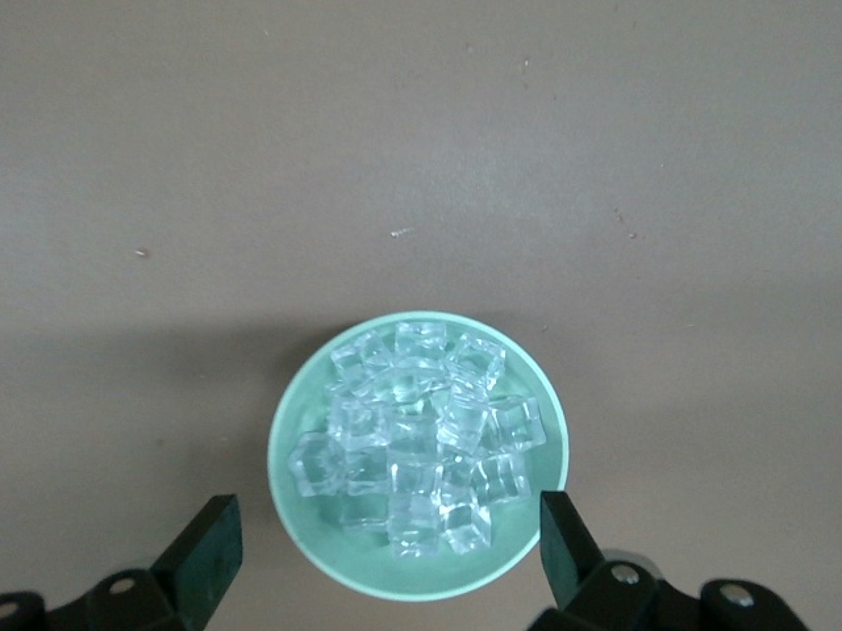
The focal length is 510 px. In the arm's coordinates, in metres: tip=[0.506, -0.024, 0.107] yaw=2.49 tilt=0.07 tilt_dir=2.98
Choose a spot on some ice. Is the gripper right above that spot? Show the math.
Ice: pixel (415, 441)
Spot straight below the gripper: (389, 428)
Gap right in the picture ≈ 0.012 m
Gap up in the picture ≈ -0.007 m
Picture right, in the arm's axes = (cos(yaw), sin(yaw)) = (cos(2.49), sin(2.49)) = (-0.795, 0.606)
Picture up, in the arm's axes = (-sin(yaw), cos(yaw)) = (-0.606, -0.795)
Move = gap right * picture right + gap up * picture up = 0.012 * (-0.795, 0.606) + (-0.007) * (-0.606, -0.795) = (-0.005, 0.013) m
New position = tip + move = (0.506, -0.024) + (-0.005, 0.013) = (0.501, -0.011) m
Distance to move = sqrt((-0.005)^2 + 0.013^2) = 0.014 m
Lined up (within 0.02 m)? 0.014 < 0.02, so yes
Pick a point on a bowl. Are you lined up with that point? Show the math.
Bowl: pixel (292, 519)
Spot straight below the gripper: (389, 428)
Gap right in the picture ≈ -0.044 m
Gap up in the picture ≈ -0.035 m
Picture right, in the arm's axes = (cos(yaw), sin(yaw)) = (cos(2.49), sin(2.49)) = (-0.795, 0.606)
Picture up, in the arm's axes = (-sin(yaw), cos(yaw)) = (-0.606, -0.795)
Move = gap right * picture right + gap up * picture up = -0.044 * (-0.795, 0.606) + (-0.035) * (-0.606, -0.795) = (0.056, 0.001) m
New position = tip + move = (0.506, -0.024) + (0.056, 0.001) = (0.562, -0.023) m
Distance to move = sqrt(0.056^2 + 0.001^2) = 0.056 m
Lined up (within 0.02 m)? 0.056 >= 0.02, so no
